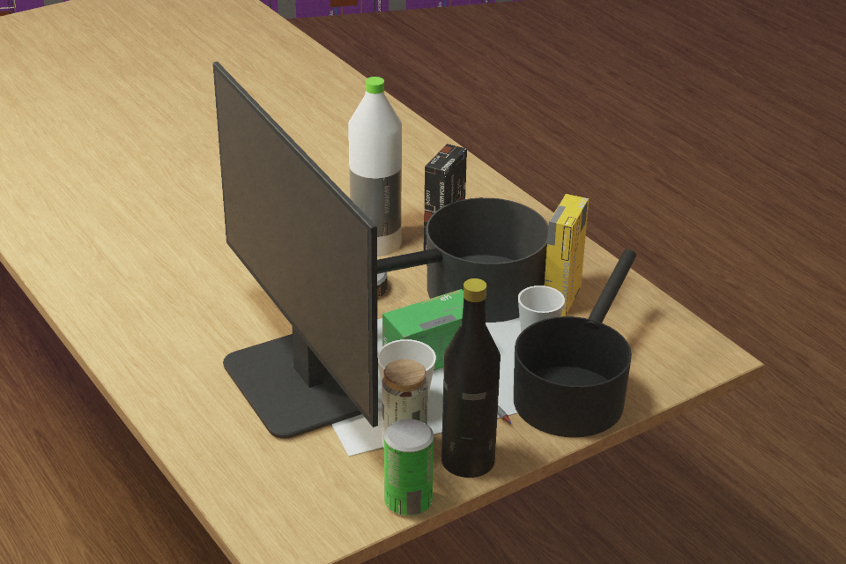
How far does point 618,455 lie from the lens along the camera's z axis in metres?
3.026

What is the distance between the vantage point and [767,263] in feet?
11.905

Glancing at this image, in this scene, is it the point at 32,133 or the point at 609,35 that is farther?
the point at 609,35

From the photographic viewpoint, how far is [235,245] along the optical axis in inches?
89.64

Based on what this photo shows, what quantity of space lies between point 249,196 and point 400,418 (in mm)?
410

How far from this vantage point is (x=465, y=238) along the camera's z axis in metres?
2.463

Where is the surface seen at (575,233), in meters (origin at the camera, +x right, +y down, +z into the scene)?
(0.240, -0.077, 2.287)

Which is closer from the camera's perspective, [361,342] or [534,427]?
[361,342]

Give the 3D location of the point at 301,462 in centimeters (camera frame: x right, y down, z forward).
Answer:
(-17.1, 25.4, 205.5)

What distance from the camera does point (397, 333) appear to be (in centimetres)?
217.6

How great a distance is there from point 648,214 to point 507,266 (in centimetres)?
161.2

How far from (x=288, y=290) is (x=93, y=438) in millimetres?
1109

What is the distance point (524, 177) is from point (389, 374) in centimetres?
202.7

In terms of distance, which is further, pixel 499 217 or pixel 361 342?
pixel 499 217

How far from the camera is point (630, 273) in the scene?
2458 mm

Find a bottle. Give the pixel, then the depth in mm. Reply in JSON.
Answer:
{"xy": [377, 165], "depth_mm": 2389}

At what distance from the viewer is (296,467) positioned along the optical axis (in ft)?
6.713

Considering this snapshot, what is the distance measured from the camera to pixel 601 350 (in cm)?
219.5

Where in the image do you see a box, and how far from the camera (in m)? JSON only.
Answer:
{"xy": [567, 248], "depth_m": 2.280}
